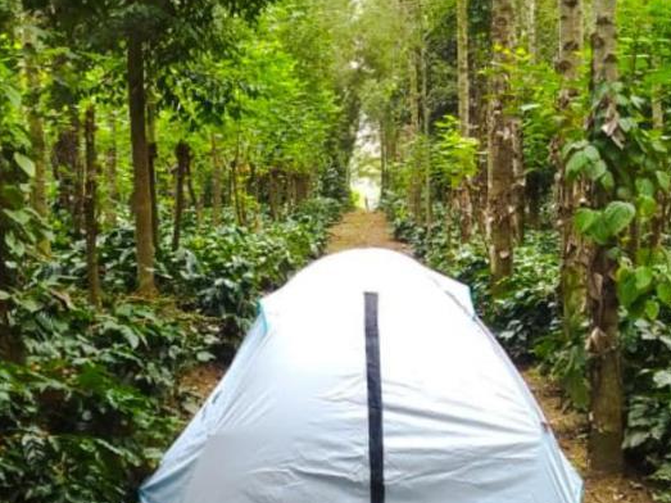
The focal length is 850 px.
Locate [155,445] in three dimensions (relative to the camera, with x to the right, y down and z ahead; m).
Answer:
(-1.08, 1.17, 5.17)

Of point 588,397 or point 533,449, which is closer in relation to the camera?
point 533,449

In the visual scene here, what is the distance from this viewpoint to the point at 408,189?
28.8 meters

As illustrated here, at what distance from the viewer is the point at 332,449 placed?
4391 millimetres

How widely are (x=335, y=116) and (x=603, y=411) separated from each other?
24.0 metres

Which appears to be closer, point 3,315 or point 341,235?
point 3,315

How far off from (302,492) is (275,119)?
41.3 feet

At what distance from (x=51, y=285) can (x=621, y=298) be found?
4.33 meters

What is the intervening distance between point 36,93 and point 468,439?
13.3 feet

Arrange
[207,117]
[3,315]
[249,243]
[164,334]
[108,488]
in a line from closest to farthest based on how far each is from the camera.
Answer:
1. [108,488]
2. [3,315]
3. [164,334]
4. [207,117]
5. [249,243]

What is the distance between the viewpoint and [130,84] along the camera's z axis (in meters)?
7.80

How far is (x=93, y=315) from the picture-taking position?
244 inches

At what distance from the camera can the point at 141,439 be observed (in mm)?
5070

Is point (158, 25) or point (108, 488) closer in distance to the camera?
point (108, 488)

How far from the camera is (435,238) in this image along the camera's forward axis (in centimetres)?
2002

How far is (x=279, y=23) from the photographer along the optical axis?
47.9ft

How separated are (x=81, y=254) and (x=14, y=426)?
17.6 ft

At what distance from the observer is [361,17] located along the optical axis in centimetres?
2927

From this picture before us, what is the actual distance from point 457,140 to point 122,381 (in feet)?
28.8

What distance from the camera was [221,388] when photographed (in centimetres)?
510

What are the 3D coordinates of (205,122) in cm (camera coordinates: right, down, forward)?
(-135, -135, 892)

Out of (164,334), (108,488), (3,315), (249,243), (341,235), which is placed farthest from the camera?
(341,235)

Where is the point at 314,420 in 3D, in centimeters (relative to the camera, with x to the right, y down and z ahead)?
(-10, 88, 446)
